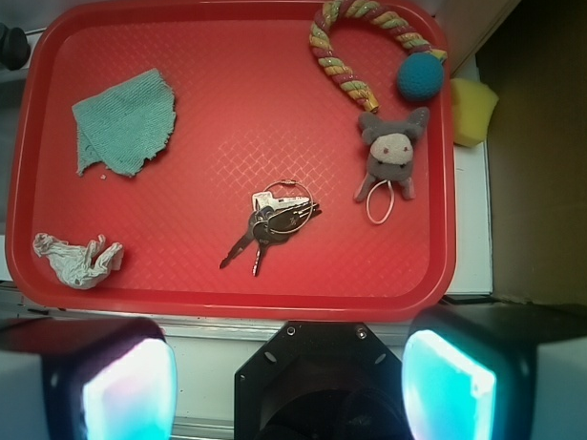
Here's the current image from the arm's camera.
the tray at [219, 115] range from camera:
0.298 metres
estimated depth of the spot at [73, 18]:
0.299 metres
the spot at [327, 34] depth value:
0.300 metres
which nearer the spot at [579, 223] or the spot at [294, 80]:
the spot at [579, 223]
camera range to the spot at [60, 42]:
0.304 metres
sensor-to-spot at [368, 246] distance:
0.288 metres
